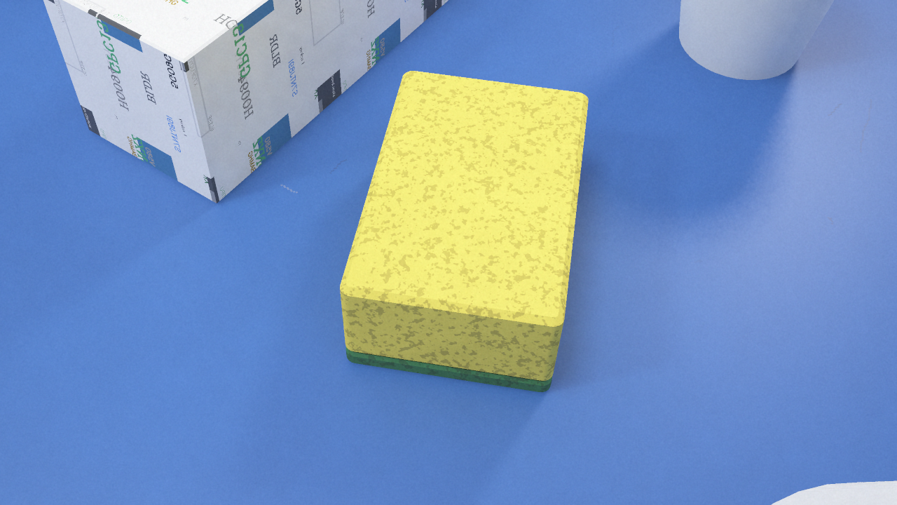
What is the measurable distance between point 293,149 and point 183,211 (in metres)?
0.051

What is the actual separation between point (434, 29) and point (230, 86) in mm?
126

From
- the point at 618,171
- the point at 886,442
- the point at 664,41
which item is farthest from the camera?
the point at 664,41

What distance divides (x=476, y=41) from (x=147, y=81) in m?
0.155

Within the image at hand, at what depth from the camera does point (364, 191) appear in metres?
0.371

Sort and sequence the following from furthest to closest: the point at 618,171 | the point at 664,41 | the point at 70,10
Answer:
the point at 664,41 → the point at 618,171 → the point at 70,10

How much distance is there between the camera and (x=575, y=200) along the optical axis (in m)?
0.319

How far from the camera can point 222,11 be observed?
12.93 inches

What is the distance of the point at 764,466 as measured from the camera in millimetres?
302

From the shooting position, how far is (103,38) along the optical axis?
0.332 metres

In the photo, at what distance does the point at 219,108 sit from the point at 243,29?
0.029 meters

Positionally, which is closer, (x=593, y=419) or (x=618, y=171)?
(x=593, y=419)

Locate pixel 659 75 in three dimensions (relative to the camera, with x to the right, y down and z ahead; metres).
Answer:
(0.091, -0.076, 0.419)

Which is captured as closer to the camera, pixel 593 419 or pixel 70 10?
pixel 593 419

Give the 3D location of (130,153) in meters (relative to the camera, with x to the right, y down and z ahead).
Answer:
(-0.124, -0.039, 0.379)

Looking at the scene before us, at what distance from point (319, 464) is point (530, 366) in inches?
2.84

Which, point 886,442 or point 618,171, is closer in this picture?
point 886,442

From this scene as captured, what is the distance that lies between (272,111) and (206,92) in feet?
0.138

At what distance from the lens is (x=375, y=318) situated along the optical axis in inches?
11.77

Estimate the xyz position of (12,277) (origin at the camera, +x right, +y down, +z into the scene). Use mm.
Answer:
(-153, 9, 341)

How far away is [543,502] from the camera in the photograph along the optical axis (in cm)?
29.3

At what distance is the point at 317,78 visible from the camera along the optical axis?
1.260ft

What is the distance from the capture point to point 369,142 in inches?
15.30
